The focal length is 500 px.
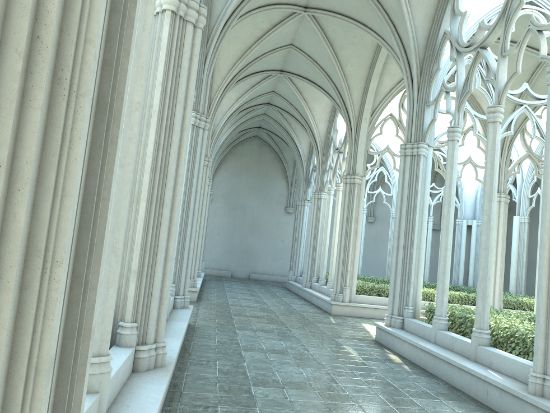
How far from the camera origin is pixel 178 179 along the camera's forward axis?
5025 mm

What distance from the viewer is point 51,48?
1.16m

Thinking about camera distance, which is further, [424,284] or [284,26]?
[424,284]

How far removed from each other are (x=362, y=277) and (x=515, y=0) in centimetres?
1617

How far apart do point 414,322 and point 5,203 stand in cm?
890

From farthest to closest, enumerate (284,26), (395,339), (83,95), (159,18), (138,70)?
(284,26) → (395,339) → (159,18) → (138,70) → (83,95)

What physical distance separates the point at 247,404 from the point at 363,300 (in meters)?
9.84

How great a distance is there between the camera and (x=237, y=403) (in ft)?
16.9

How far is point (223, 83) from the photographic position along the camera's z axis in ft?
46.1

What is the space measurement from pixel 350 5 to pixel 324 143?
26.9 ft

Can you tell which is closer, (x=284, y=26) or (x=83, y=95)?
(x=83, y=95)

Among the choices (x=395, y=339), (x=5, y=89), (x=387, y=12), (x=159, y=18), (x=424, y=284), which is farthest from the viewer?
(x=424, y=284)

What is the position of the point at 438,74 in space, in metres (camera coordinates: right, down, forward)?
(3.39, -2.72, 10.23)

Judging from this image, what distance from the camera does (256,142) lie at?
2740 centimetres

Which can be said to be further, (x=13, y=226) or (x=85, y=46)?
(x=85, y=46)

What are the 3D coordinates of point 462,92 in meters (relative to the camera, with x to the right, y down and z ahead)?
(3.23, -1.97, 8.54)

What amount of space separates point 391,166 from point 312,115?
22.0 ft

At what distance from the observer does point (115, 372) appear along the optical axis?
3.68 meters

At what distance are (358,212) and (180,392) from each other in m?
10.1

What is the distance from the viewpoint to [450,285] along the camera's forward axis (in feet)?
74.2

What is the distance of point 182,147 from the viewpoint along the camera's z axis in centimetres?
505

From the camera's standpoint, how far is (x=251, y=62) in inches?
578

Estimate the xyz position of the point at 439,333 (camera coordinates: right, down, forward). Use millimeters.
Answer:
(2700, 2080, 8126)
